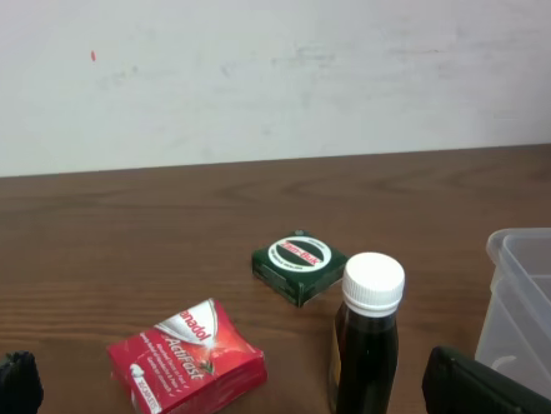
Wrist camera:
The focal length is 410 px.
left or right from the gripper to the small dark bottle = right
the green box @ <297, 264> horizontal side vs hand = right
forward distance from fingertips along the approach axis to the green box @ <297, 264> = 0.235 metres
the container @ <547, 345> separation from fingertips = 0.207 metres
fingertips → the red box @ <186, 364> = 0.178 metres
the white ribbed cap separation from fingertips = 0.137 metres
